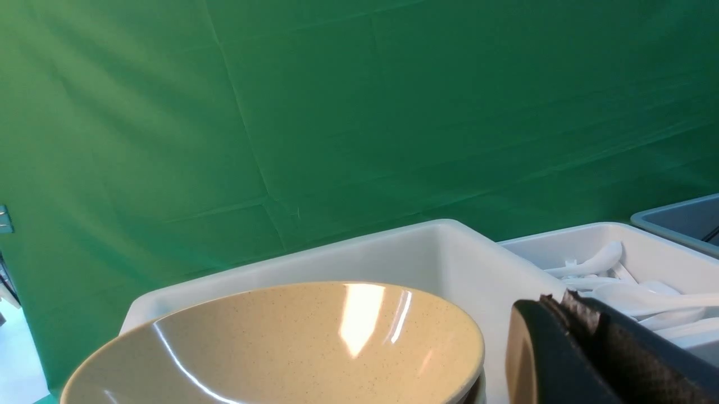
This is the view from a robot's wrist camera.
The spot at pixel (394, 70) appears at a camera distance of 630 mm.
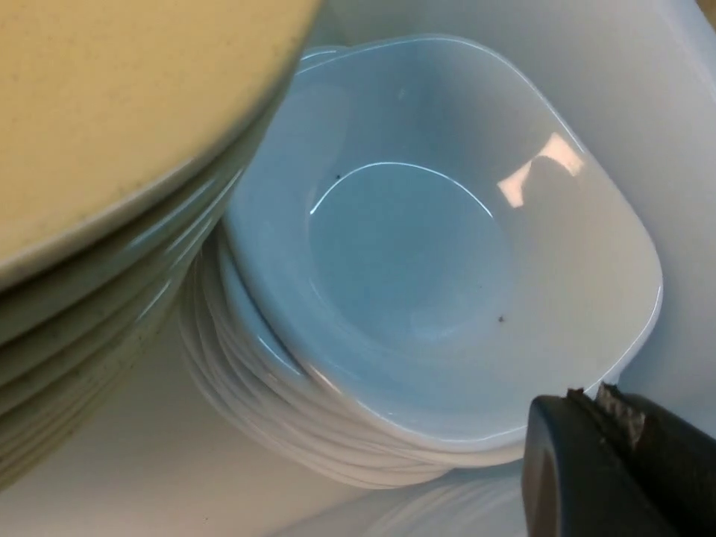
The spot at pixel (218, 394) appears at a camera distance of 208 mm.
